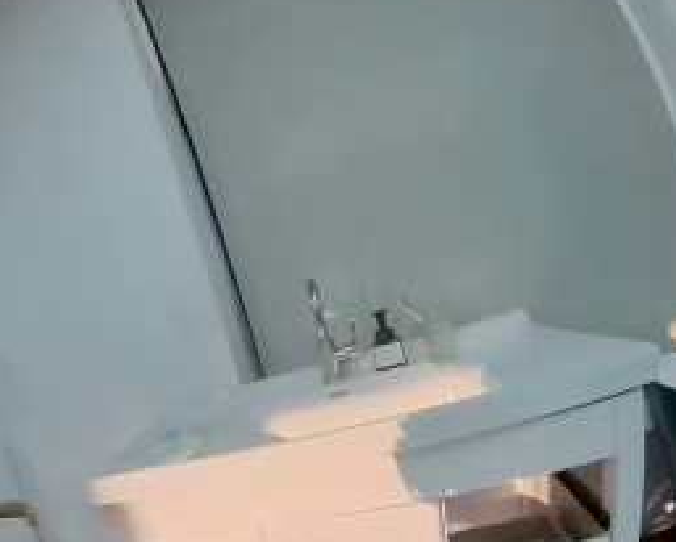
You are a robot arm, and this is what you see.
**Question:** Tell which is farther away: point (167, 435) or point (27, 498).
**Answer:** point (27, 498)

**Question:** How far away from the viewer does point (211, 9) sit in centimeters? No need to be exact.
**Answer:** 127

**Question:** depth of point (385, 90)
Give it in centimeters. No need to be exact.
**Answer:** 122

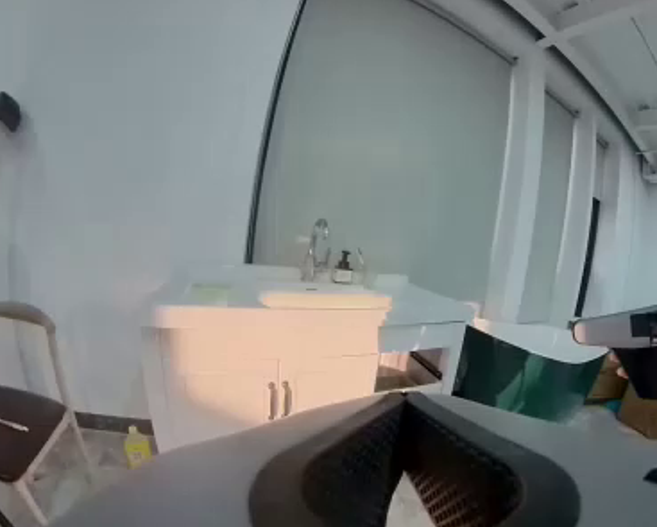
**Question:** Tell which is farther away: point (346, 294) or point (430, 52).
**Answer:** point (430, 52)

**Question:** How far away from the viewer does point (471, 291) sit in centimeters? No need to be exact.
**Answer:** 161

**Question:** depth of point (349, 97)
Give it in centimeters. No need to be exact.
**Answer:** 124

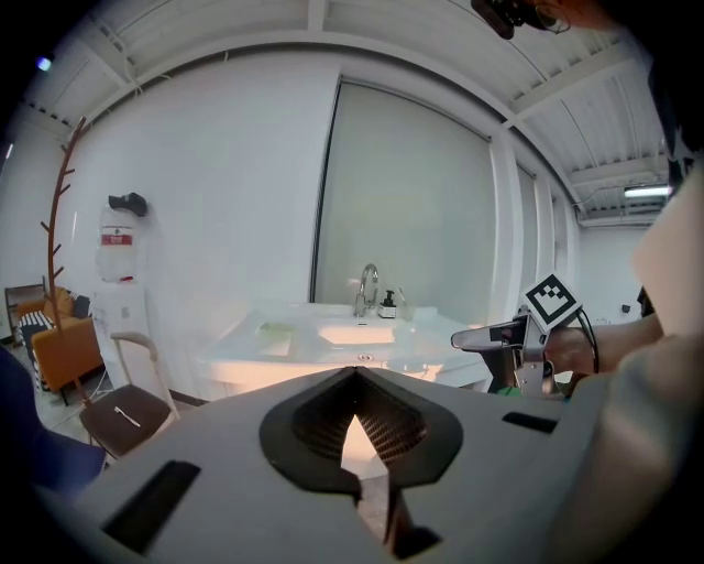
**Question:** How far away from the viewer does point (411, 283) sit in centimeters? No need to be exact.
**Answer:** 106

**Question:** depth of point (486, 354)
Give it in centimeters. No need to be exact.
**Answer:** 19

